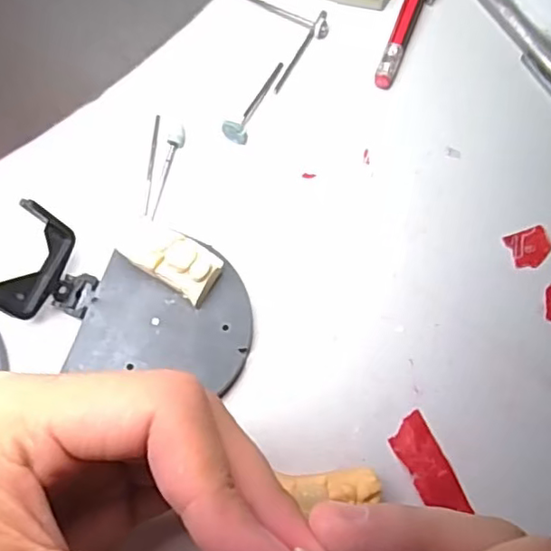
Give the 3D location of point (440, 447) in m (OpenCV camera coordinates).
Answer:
(0.061, 0.063, 0.215)

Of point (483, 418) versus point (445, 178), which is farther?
point (445, 178)

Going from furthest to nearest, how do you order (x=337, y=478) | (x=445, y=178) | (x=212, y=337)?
(x=445, y=178) > (x=212, y=337) > (x=337, y=478)

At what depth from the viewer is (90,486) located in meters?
0.165

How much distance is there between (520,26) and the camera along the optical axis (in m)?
0.256

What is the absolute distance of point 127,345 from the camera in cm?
21.9

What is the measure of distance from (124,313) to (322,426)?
0.277 ft

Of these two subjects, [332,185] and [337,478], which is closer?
[337,478]

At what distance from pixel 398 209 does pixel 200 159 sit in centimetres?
8.3

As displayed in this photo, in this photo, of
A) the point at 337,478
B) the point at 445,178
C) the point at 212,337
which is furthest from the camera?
the point at 445,178

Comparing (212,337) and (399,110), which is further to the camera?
(399,110)

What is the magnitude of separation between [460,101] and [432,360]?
0.111 metres

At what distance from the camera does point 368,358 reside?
227mm

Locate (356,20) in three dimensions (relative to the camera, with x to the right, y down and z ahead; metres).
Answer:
(0.035, -0.110, 0.266)

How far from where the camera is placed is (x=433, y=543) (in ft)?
0.451

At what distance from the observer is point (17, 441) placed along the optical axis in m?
0.128

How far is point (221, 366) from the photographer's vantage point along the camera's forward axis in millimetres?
216

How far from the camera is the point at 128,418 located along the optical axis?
0.430ft

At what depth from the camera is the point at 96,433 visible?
130mm

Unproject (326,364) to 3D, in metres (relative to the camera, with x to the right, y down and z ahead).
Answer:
(0.020, 0.034, 0.228)

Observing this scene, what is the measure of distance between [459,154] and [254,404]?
131mm

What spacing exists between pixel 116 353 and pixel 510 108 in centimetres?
18.7

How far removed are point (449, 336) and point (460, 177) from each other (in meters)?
0.066
